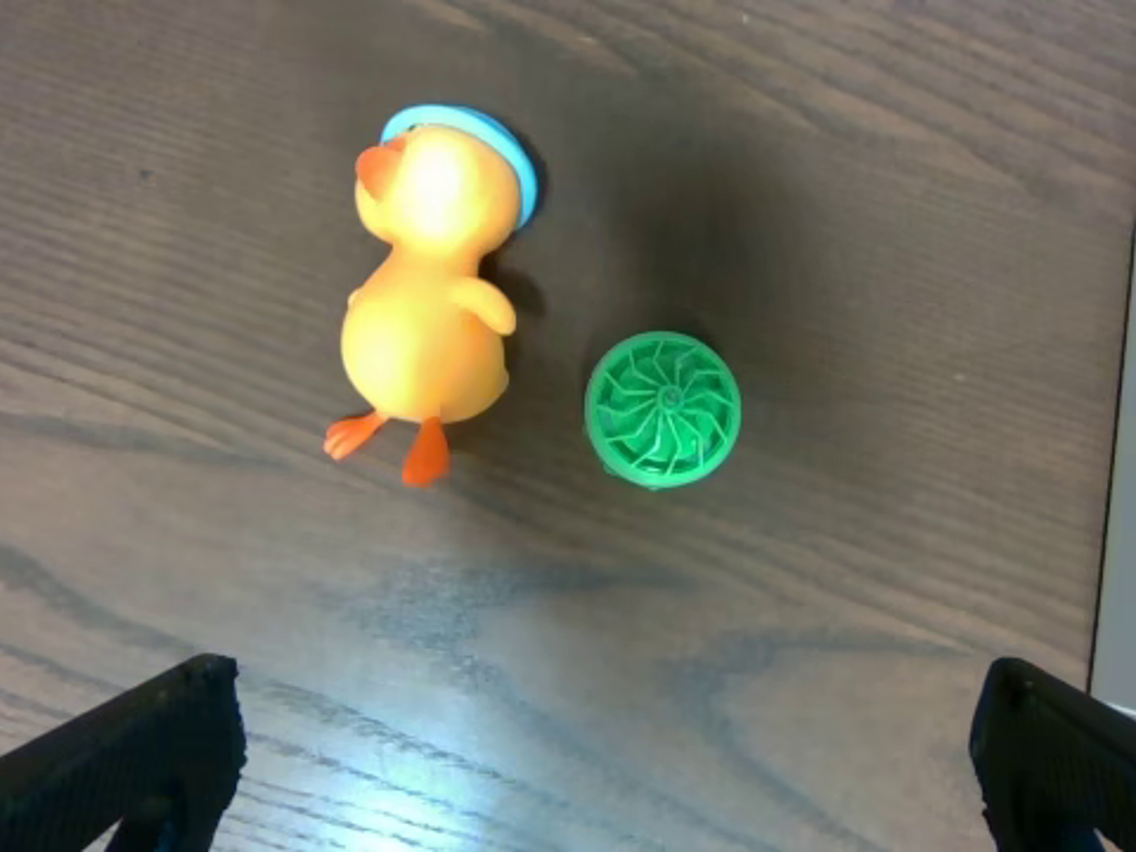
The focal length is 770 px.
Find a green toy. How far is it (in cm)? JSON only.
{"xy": [663, 391], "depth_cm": 24.9}
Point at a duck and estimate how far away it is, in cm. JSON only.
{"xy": [446, 181], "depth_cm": 23.6}
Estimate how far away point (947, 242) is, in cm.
30.0
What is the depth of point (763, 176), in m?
0.30
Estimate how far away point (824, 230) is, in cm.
29.6
